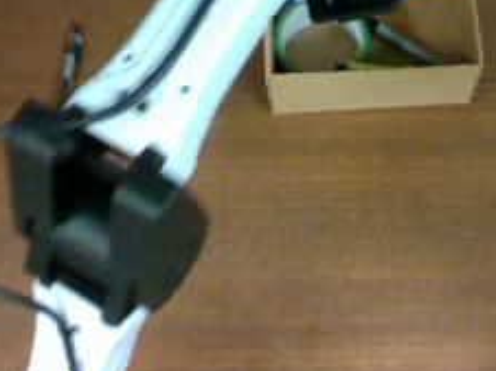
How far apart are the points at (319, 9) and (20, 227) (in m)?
0.261
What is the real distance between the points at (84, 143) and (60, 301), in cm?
9.3
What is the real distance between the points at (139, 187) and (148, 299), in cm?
8.1
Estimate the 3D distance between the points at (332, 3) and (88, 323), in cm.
27.5
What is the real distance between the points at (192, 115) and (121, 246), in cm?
7.6
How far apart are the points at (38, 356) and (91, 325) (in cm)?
6.1
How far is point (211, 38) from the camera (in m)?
0.510
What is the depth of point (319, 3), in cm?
71.3
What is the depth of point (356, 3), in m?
0.711
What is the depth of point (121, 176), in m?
0.556
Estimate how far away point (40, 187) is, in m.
0.510
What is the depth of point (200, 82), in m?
0.504
